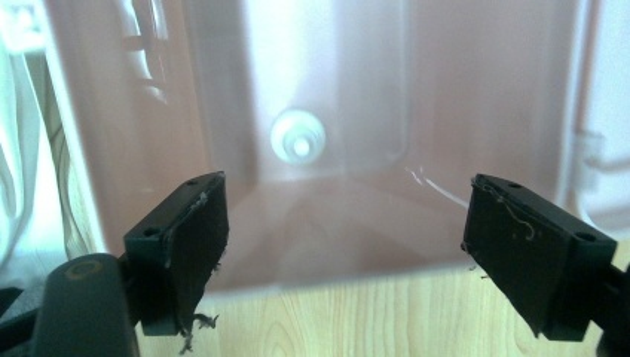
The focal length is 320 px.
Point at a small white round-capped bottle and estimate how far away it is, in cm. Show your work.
Location: (297, 137)
Endpoints: (297, 109), (297, 164)
Span in pixels = 164 - 109 = 55 px
Actual span ≈ 3.8 cm
Distance from the camera = focal length · actual span / span in pixels = 320 · 3.8 / 55 = 22.1 cm
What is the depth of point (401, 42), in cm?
21.6
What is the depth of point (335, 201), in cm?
24.2
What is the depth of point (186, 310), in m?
0.073
